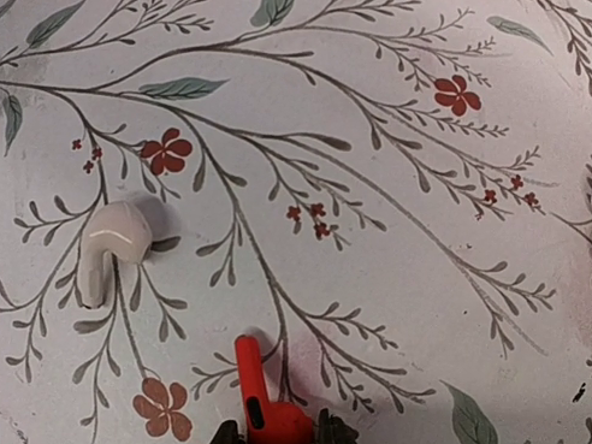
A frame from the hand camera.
1. Seen from the camera, is the motion right or left when the hand shifts sideways from where the white earbud at [119, 231] is to where the small red earbud at [279, 430] is?
a. left b. right
b
2. If a detector's box for the small red earbud at [279, 430] landed squarely on the white earbud at [119, 231], is the box displaced to the right or left of where it belongs?
a. right b. left
b
3. If pixels are streamed from the bottom row upward, does the white earbud at [119, 231] arrive after the small red earbud at [279, 430]?
a. no b. yes
b
